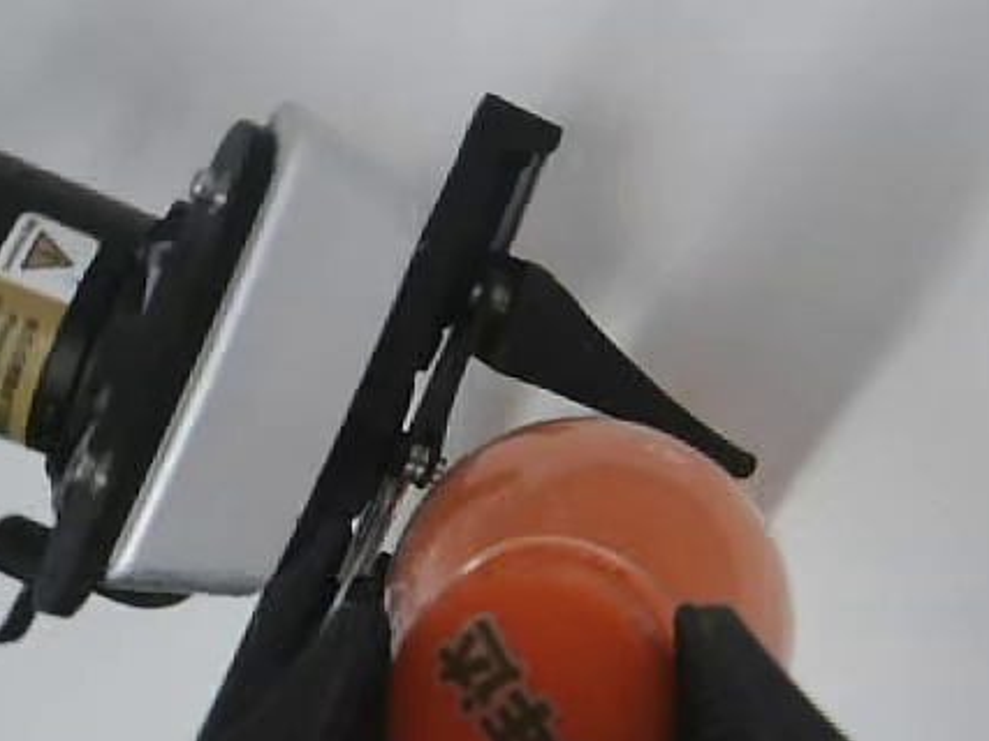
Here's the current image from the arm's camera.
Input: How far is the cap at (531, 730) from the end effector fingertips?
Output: Approx. 15mm.
